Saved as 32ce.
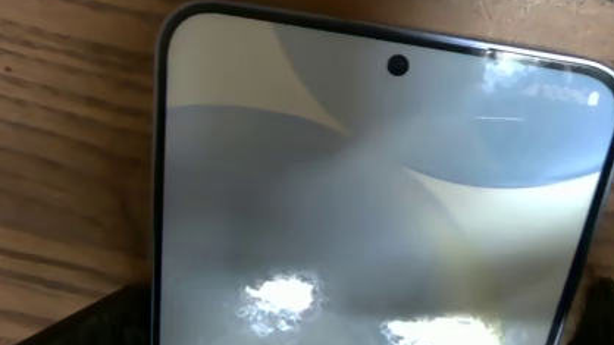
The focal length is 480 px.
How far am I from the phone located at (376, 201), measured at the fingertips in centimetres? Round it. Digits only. 3
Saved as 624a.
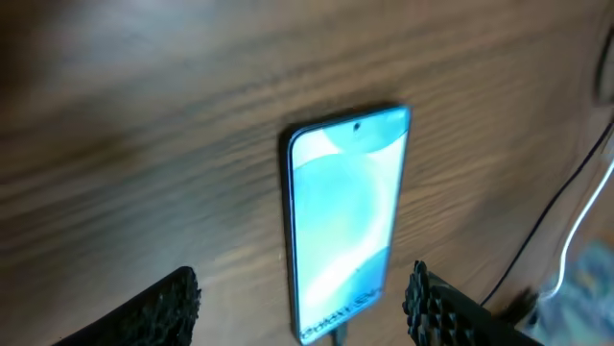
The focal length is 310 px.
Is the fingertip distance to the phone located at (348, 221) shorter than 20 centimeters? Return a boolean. true
